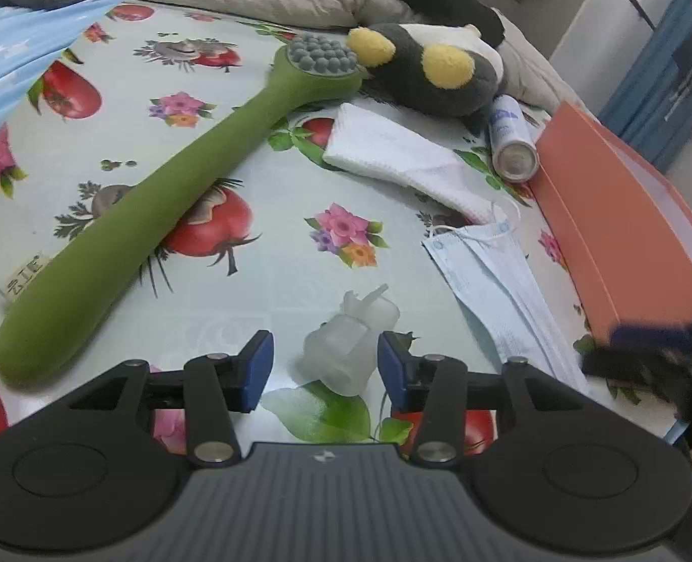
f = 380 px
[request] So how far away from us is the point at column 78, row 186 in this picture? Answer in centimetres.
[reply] It's 19.0 cm away.
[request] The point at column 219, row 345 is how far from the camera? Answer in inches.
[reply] Around 6.9 in.
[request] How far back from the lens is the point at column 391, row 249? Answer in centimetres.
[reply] About 26.5 cm.
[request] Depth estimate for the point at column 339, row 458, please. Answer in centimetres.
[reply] I'd estimate 6.0 cm.
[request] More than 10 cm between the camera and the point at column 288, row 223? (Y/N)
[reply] Y
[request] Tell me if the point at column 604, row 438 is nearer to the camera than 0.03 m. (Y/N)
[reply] N
